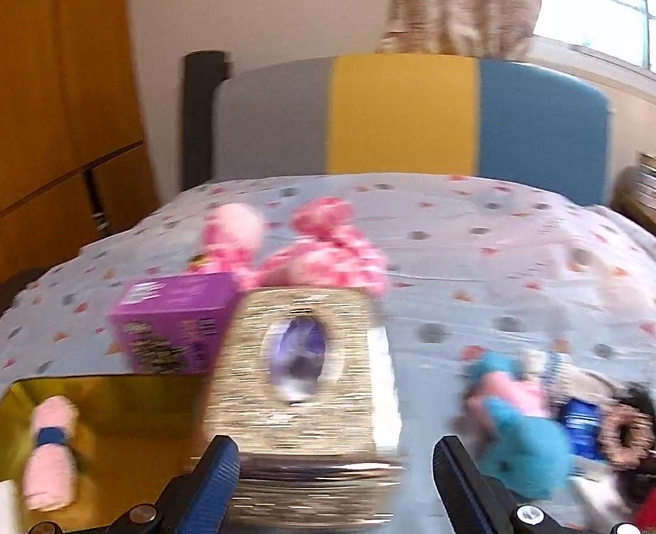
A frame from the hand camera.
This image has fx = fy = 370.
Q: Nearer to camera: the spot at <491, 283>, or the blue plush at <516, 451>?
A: blue plush
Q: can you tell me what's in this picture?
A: a gripper is over a bed with a spotted sheet, with a gold box, a purple box, some soft toys and a few small odds and ends on it.
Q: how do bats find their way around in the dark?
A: many of them make high-pitched sounds and listen for the echoes.
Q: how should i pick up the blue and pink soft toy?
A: squeeze it gently around the body
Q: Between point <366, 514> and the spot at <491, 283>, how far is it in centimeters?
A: 37.8
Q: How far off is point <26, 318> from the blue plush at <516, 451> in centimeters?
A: 76.4
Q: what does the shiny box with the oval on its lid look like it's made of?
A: metal, or something metallic-looking
